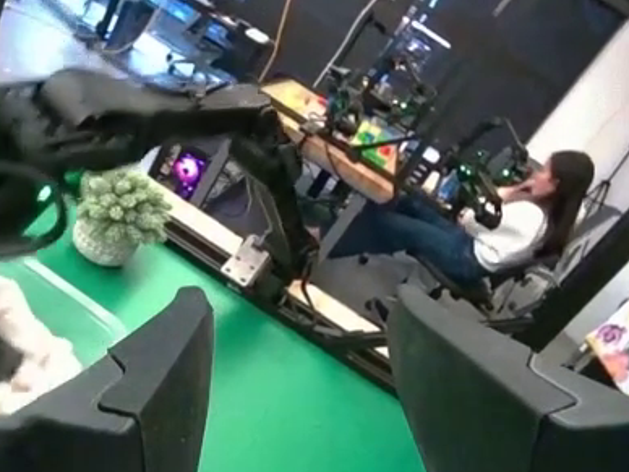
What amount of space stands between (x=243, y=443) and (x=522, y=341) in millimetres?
441

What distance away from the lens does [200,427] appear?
8.8 centimetres

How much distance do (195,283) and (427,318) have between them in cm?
77.1

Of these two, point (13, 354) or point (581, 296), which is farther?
point (581, 296)

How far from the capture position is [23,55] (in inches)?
125.74

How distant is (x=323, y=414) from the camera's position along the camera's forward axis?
0.743 metres

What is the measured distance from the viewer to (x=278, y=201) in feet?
2.182

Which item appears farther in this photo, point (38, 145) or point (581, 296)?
point (581, 296)

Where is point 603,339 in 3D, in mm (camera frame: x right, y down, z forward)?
(1786, 644, 3517)

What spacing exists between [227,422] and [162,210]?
0.980ft

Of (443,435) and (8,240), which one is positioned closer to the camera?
(443,435)

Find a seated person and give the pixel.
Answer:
[519, 226]

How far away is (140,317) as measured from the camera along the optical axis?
683mm

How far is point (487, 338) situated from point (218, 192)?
2546 mm

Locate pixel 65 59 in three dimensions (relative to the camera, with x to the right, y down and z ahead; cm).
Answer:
(-179.5, -127.7, 355.6)

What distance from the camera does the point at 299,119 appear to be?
2240mm

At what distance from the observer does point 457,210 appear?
2.442 meters

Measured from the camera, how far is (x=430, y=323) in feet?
0.288
